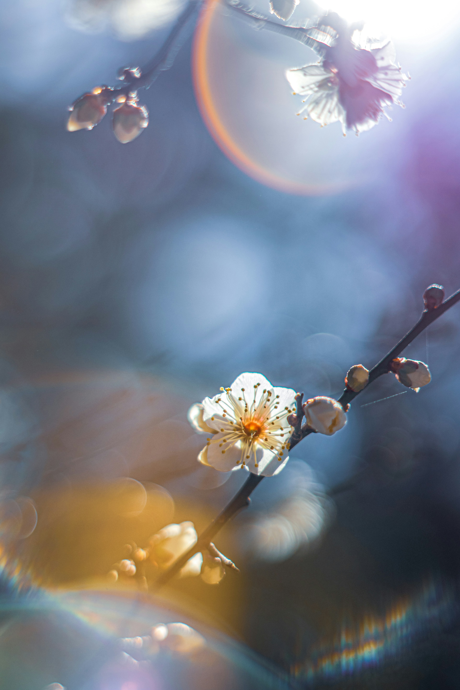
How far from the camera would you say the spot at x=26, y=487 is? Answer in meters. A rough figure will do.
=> 0.13
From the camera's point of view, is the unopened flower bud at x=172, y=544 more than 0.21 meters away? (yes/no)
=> no
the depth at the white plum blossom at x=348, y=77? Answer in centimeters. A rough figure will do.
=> 10
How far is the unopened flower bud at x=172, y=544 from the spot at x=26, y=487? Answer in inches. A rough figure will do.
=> 3
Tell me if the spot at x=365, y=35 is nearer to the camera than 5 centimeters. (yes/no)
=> no
